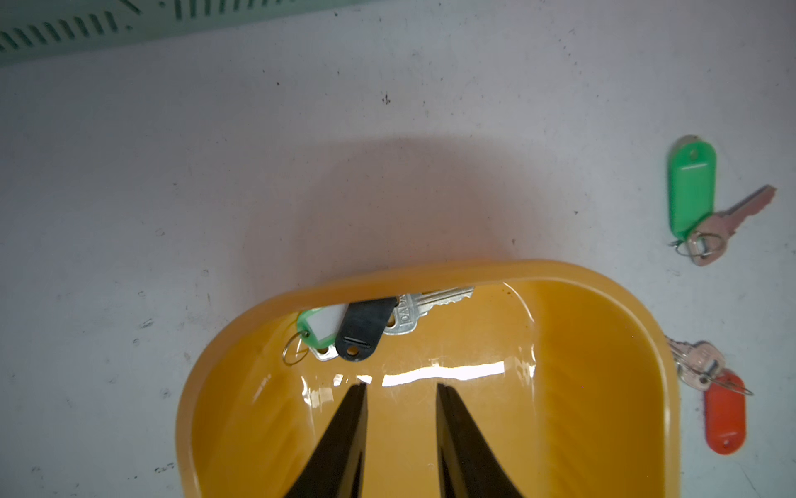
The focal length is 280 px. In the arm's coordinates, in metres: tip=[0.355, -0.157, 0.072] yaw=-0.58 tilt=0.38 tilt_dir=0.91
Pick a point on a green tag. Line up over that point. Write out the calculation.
Green tag: at (692, 159)
Where the gripper would land: (395, 335)
Offset right in the picture ≈ 0.152 m
Offset up in the picture ≈ 0.087 m
Picture right, in the arm's axes = (cos(yaw), sin(yaw)) = (cos(-0.58), sin(-0.58)) = (0.836, -0.548)
Picture up, in the arm's axes = (-sin(yaw), cos(yaw)) = (0.548, 0.836)
Move = offset right * picture right + offset up * picture up = 0.152 * (0.836, -0.548) + 0.087 * (0.548, 0.836) = (0.175, -0.011) m
Target = tip + move = (0.355, -0.157) + (0.175, -0.011) = (0.530, -0.168) m
Length of the move = sqrt(0.175^2 + (-0.011)^2) = 0.175 m
Lined up before the move (within 0.02 m)? 0.175 >= 0.02, so no
